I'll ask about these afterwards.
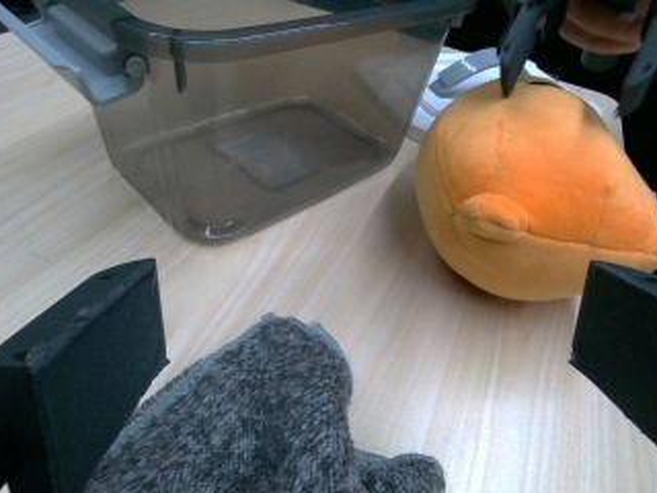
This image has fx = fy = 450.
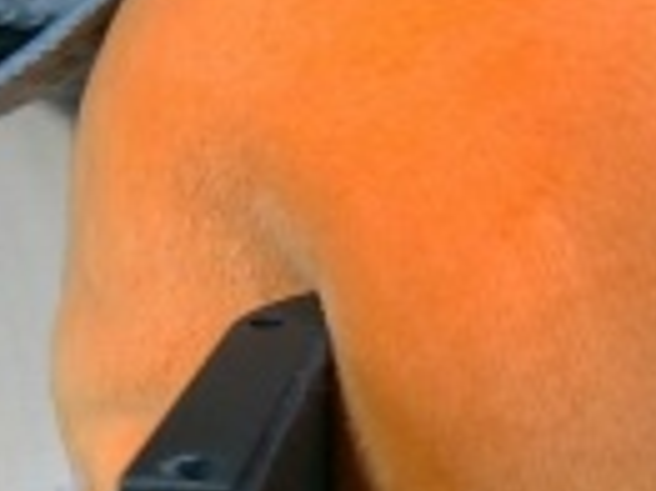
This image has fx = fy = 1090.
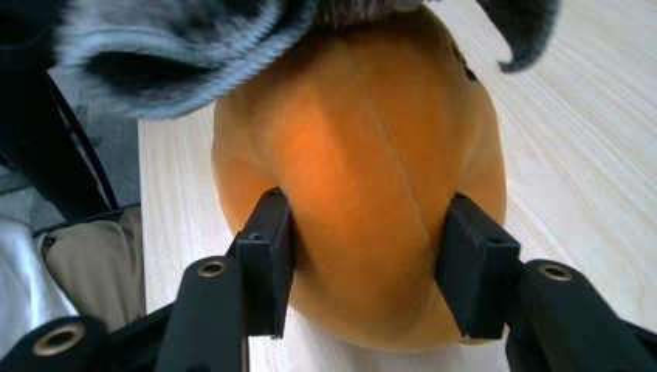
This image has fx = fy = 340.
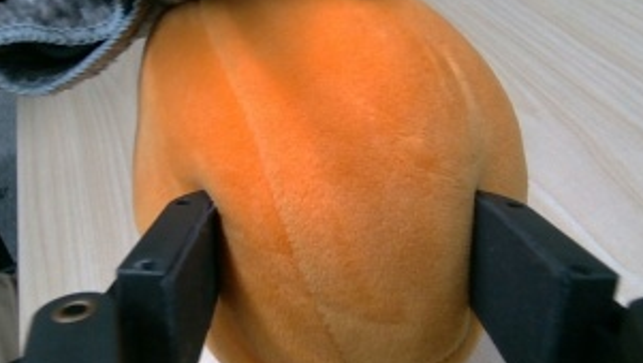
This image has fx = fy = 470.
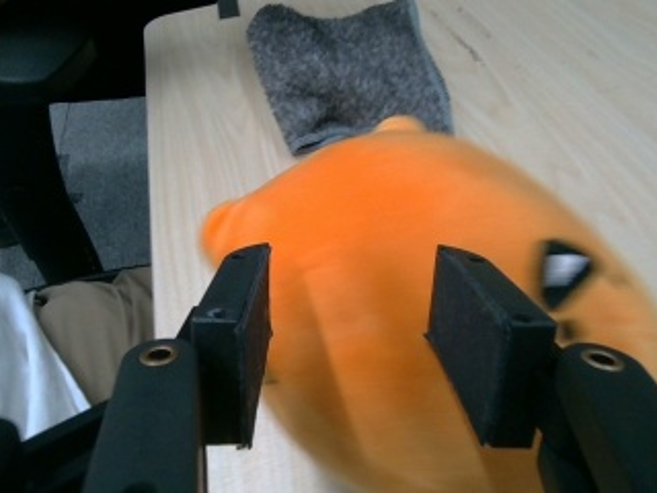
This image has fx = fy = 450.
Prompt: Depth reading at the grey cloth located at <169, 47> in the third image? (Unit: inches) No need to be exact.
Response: 3 inches

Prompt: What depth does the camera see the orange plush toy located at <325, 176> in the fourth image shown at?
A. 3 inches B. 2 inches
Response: A. 3 inches

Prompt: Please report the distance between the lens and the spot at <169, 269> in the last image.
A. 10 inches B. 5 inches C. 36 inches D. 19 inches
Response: A. 10 inches

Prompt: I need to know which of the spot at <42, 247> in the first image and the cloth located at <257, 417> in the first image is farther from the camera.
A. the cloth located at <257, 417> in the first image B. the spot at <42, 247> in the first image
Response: B. the spot at <42, 247> in the first image

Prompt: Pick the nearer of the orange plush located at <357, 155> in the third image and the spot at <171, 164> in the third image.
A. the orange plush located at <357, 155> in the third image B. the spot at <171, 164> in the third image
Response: A. the orange plush located at <357, 155> in the third image

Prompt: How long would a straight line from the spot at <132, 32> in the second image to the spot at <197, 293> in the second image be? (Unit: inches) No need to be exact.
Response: 1 inch

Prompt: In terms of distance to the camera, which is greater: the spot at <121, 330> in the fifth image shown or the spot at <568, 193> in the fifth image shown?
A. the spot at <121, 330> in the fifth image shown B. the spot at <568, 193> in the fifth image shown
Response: A. the spot at <121, 330> in the fifth image shown

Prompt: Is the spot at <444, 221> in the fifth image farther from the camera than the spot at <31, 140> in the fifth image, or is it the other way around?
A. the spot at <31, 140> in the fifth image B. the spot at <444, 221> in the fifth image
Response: A. the spot at <31, 140> in the fifth image

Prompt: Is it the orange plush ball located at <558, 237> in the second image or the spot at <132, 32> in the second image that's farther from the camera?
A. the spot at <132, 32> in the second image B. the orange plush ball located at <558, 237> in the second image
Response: A. the spot at <132, 32> in the second image

